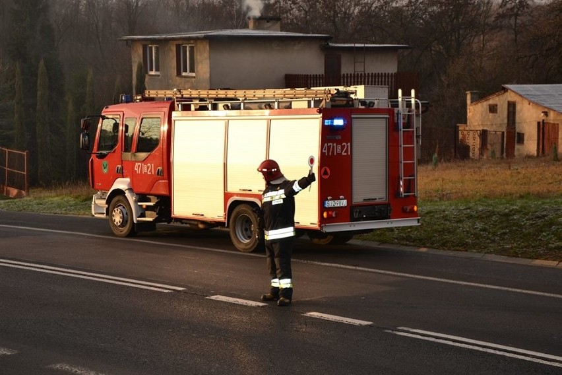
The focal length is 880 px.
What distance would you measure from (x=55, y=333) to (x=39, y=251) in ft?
21.2

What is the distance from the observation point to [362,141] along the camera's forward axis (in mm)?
14156

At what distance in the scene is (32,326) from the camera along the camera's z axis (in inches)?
366

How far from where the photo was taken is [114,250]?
49.8ft

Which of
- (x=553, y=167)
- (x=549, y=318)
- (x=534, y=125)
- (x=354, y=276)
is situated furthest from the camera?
(x=534, y=125)

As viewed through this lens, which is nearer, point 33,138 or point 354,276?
point 354,276

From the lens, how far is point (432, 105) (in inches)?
2330

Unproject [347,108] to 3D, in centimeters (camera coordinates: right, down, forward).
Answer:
(105, -125, 1396)

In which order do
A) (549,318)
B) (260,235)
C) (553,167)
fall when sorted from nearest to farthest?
(549,318), (260,235), (553,167)

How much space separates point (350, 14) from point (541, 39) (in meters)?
20.4

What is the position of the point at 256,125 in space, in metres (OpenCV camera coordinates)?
(-0.40, -1.02, 14.64)

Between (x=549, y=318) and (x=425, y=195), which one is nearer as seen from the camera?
(x=549, y=318)

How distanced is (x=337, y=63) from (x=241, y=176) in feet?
105

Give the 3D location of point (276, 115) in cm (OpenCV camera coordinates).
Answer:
(-8, -116, 1430)

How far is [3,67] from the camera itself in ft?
235

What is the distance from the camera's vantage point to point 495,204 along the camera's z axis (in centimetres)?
1803

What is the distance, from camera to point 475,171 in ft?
101

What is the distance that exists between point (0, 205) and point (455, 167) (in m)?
17.5

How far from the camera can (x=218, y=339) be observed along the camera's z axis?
862cm

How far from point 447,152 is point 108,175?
32.0 m

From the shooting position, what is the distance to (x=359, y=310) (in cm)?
993

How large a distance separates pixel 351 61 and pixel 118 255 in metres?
33.4

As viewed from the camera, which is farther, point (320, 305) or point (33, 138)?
point (33, 138)
